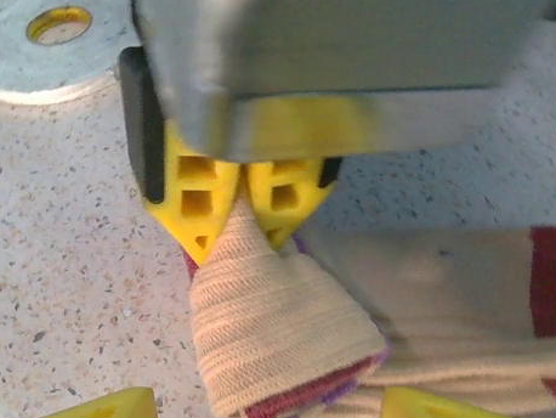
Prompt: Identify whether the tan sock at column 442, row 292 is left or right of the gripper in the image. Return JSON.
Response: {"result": "right"}

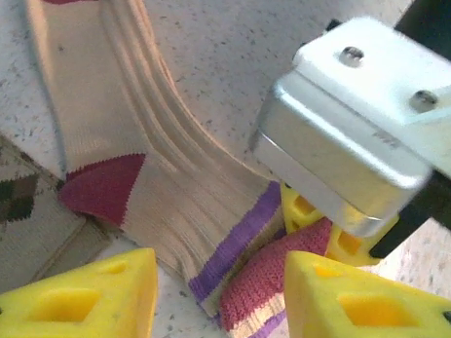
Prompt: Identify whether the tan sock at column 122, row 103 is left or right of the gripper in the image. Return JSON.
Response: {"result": "left"}

